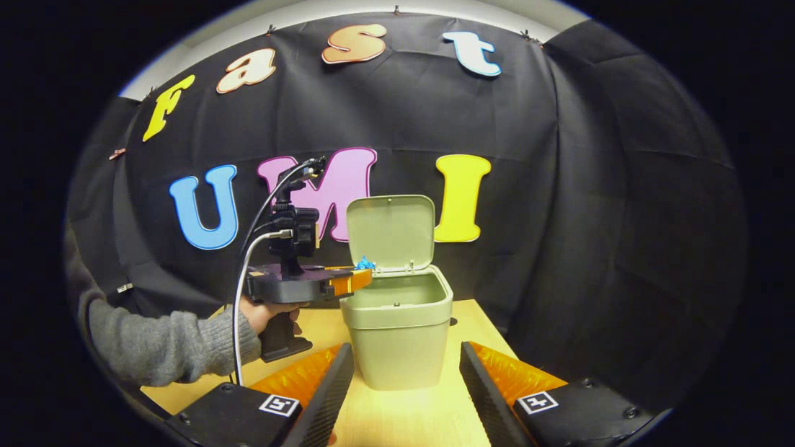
how wide would u say the lid @ x=389, y=220 is
Report lengths in cm. Reply in plain English.
The estimated width of the lid @ x=389, y=220 is 18.8 centimeters.
depth of the lid @ x=389, y=220
Report lengths in cm. Reply in plain English.
In this image, the depth of the lid @ x=389, y=220 is roughly 49.4 centimeters.
The bin @ x=398, y=311 is how far from the camera in cm? Reply in plain English.
From the lens, the bin @ x=398, y=311 is about 35.7 centimeters away.
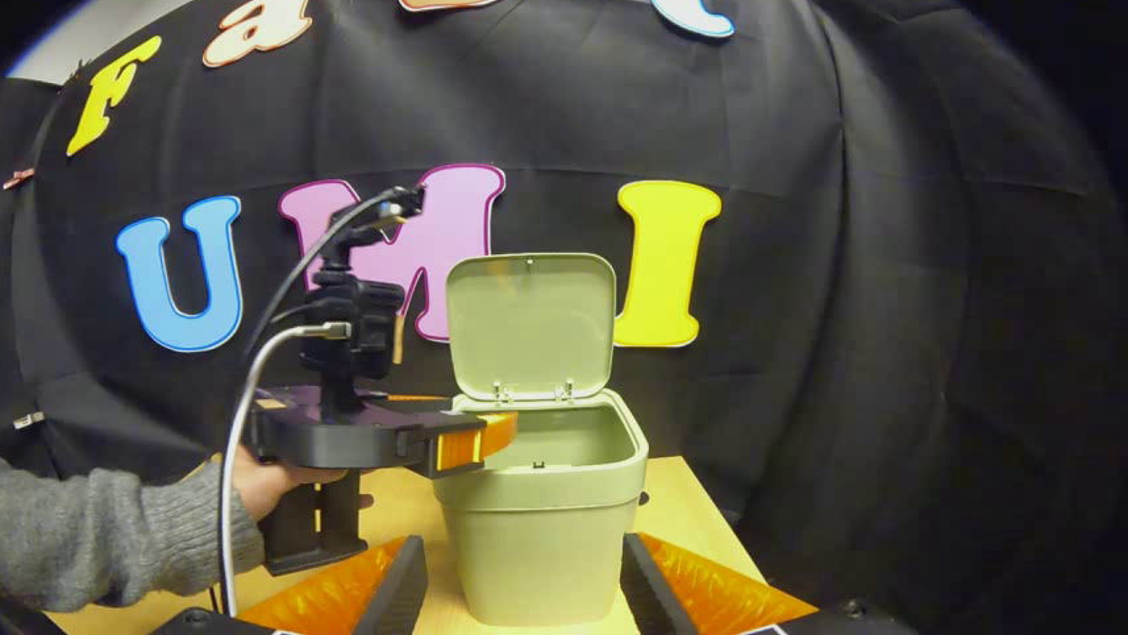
depth of the lid @ x=533, y=302
Report lengths in cm. Reply in plain English.
In this image, the depth of the lid @ x=533, y=302 is roughly 46.5 centimeters.
The bin @ x=538, y=513 is how far from the camera in cm? Reply in plain English.
From the lens, the bin @ x=538, y=513 is about 34.1 centimeters away.
